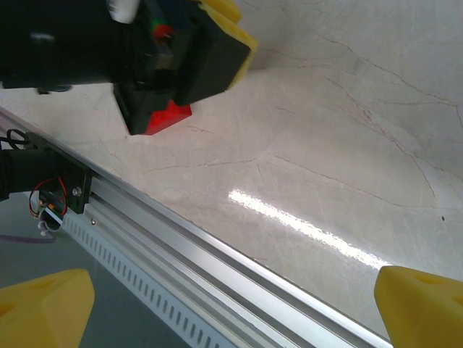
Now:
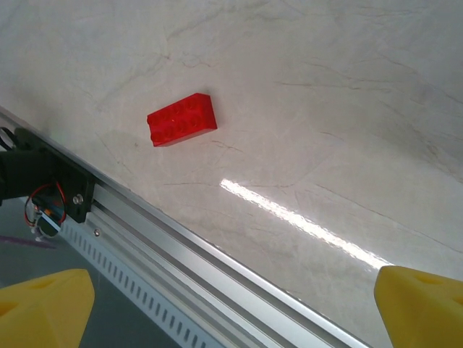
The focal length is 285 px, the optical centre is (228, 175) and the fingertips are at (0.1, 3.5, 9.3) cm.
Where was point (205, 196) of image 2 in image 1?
[183, 177]
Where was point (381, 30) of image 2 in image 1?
[319, 14]
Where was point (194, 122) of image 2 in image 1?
[172, 112]
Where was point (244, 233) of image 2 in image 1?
[217, 208]
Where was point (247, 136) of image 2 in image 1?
[216, 119]
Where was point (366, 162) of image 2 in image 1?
[314, 131]
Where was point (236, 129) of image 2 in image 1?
[207, 113]
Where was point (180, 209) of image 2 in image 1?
[163, 192]
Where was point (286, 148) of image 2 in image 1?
[248, 126]
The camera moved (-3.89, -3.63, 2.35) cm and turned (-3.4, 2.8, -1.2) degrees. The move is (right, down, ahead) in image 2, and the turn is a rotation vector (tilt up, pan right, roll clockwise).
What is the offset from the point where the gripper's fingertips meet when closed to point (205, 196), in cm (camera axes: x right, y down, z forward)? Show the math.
Same point in image 1: (183, 177)
Lens distortion: small
Without the rotation = (183, 177) rotated by (3.4, -2.8, 1.2) degrees = (169, 159)
Shift in y = 159 − 196 = -37 px
Pixels from centre = 159 − 175 = -16 px
Depth = (focal length × move down − pixels from centre × move ahead) / shift = (285 × (-3.63) − (-16) × 2.35) / (-37) = (-1034.55 − (-37.6)) / (-37) = -996.95 / (-37) = 26.9 cm
Right of the camera = (x − centre x) × depth / focal length = (205 − 228) × 26.9 / 285 = -2.2 cm
Down from the camera = (y − centre y) × depth / focal length = (196 − 175) × 26.9 / 285 = 2.0 cm
Offset = (right, down, depth) − fingertips = (-2.2, 2.0, 26.9) − (0.1, 3.5, 9.3) = (-2.3, -1.5, 17.6) cm
Between the fingers? no
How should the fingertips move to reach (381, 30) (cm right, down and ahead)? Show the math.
Same point in image 1: (319, 14)
Lens distortion: small
Without the rotation = (319, 14) rotated by (3.4, -2.8, 1.2) degrees = (310, -5)
Shift in x = 310 − 381 = -71 px
Pixels from centre = 310 − 228 = 82 px
Depth = (focal length × move right − pixels from centre × move ahead) / shift = (285 × (-3.89) − 82 × 2.35) / (-71) = (-1108.65 − 192.7) / (-71) = -1301.35 / (-71) = 18.3 cm
Right of the camera ≈ 10.0 cm
Down from the camera ≈ -9.4 cm
Offset = (right, down, depth) − fingertips = (10.0, -9.4, 18.3) − (0.1, 3.5, 9.3) = (9.9, -12.9, 9.0) cm
Between the fingers? no
